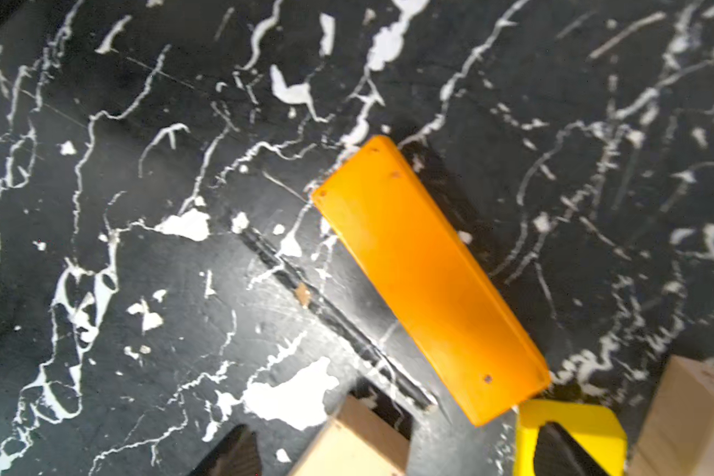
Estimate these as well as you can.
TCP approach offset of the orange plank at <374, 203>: 3.8 cm
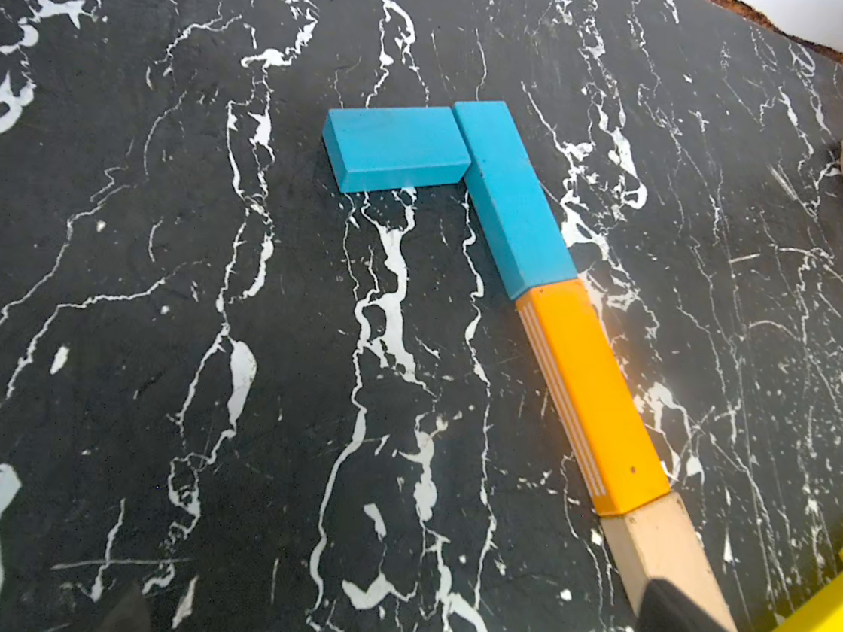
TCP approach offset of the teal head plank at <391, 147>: 15.9 cm
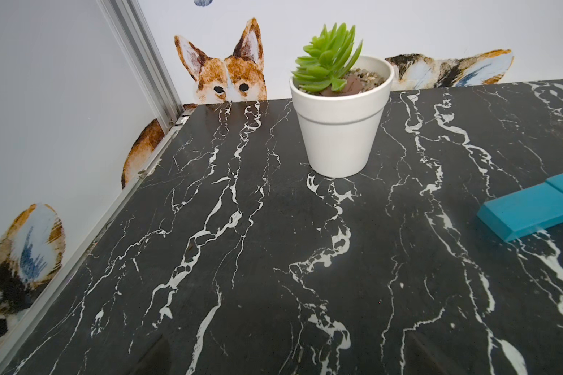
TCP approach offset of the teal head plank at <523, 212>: 10.4 cm
